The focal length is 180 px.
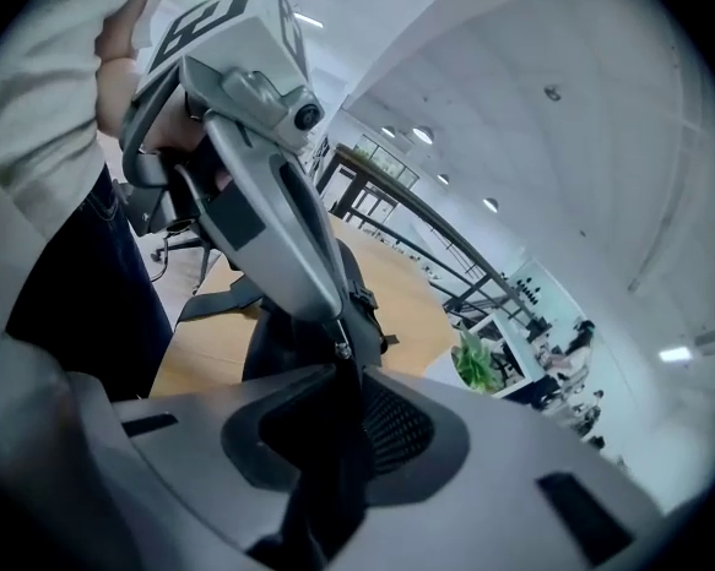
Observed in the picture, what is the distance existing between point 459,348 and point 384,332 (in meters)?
0.179

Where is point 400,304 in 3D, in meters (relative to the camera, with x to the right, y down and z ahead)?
(0.136, 0.060, 0.578)

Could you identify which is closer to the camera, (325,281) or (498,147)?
(325,281)

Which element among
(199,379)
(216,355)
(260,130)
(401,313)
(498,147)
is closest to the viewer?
(260,130)

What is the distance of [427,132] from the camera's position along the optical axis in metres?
3.082

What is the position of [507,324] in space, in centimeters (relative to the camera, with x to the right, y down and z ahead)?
(164.4, 43.7, 172.1)

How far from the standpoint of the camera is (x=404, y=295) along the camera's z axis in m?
0.633

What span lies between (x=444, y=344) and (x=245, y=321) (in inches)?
22.55

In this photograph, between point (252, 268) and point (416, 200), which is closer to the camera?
point (252, 268)

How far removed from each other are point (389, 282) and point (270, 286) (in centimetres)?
57.8

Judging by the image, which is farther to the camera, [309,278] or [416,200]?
[416,200]

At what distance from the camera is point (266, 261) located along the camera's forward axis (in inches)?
3.00

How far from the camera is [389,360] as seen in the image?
1.263ft

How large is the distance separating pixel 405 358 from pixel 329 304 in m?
0.390

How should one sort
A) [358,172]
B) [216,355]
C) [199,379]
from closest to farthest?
[199,379], [216,355], [358,172]

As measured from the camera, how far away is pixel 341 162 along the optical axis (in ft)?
2.298

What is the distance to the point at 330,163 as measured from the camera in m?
0.707

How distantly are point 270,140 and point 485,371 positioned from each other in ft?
1.486

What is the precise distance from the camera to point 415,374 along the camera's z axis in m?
0.400

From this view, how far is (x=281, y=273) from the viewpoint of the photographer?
0.079 m

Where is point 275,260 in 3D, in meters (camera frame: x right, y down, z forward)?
(-0.036, -0.011, 0.076)

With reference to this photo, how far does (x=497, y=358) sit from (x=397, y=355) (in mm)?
3423

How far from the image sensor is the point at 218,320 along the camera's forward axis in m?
0.232
